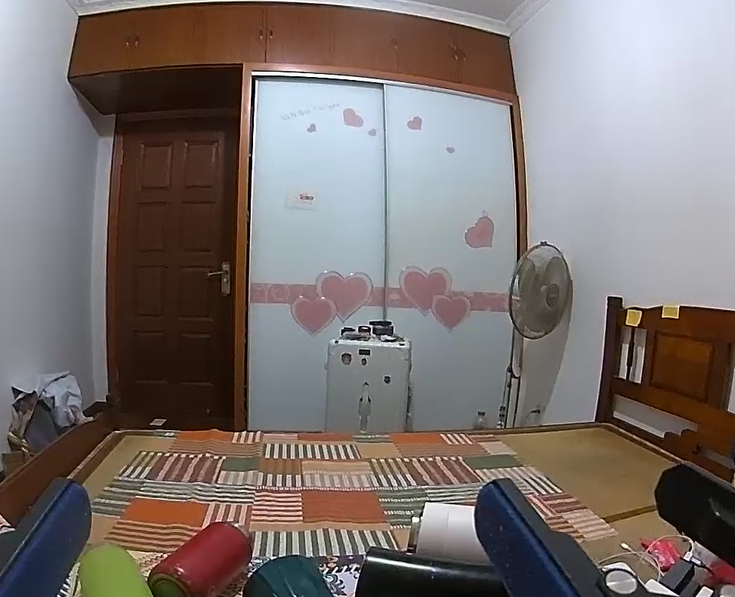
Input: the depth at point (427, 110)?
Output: about 243.5 cm
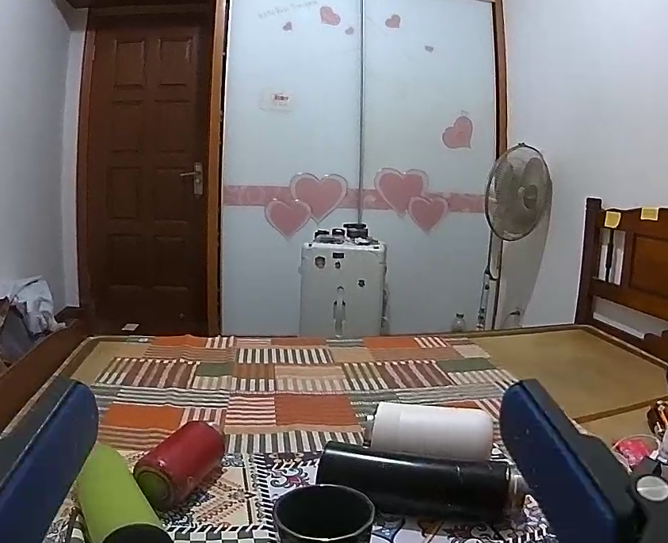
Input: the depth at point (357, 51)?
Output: about 232.4 cm
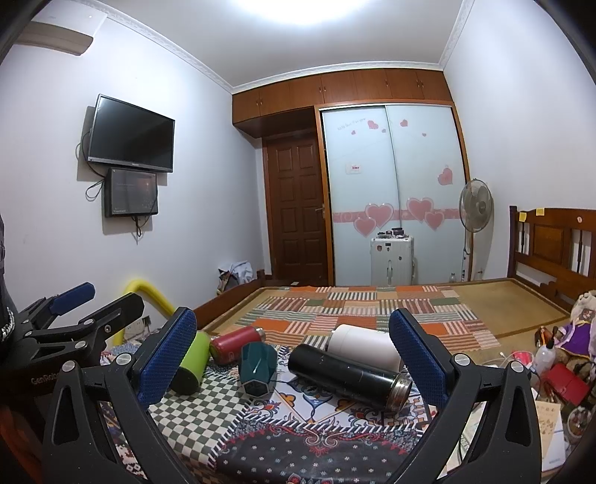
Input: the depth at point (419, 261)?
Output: about 206.0 cm
